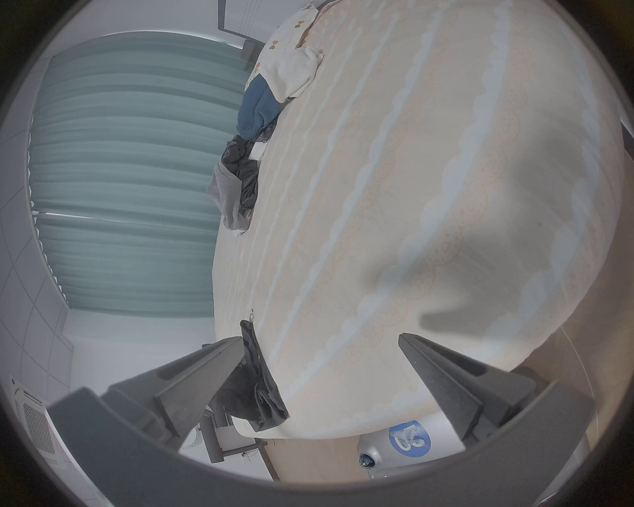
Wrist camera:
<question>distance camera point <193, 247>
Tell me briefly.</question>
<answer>Roughly 165.4 cm from the viewpoint.</answer>
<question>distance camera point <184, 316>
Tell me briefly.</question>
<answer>Roughly 219.0 cm from the viewpoint.</answer>
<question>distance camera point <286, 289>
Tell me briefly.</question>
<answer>Roughly 25.1 cm from the viewpoint.</answer>
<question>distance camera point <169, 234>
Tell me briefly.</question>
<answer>Roughly 142.5 cm from the viewpoint.</answer>
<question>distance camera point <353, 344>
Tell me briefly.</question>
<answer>Roughly 14.2 cm from the viewpoint.</answer>
